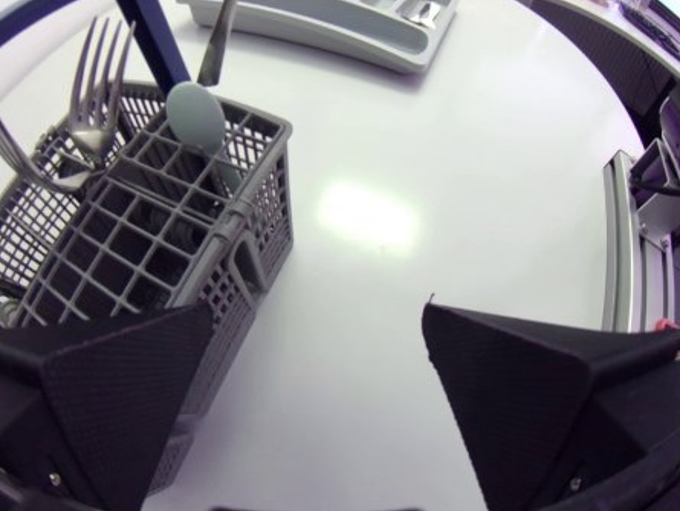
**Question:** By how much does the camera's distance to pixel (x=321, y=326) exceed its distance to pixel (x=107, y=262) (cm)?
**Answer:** 10.8 cm

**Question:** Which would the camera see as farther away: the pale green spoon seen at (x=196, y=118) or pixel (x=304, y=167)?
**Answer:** pixel (x=304, y=167)

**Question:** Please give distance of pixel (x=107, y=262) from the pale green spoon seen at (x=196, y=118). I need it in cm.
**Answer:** 7.5 cm

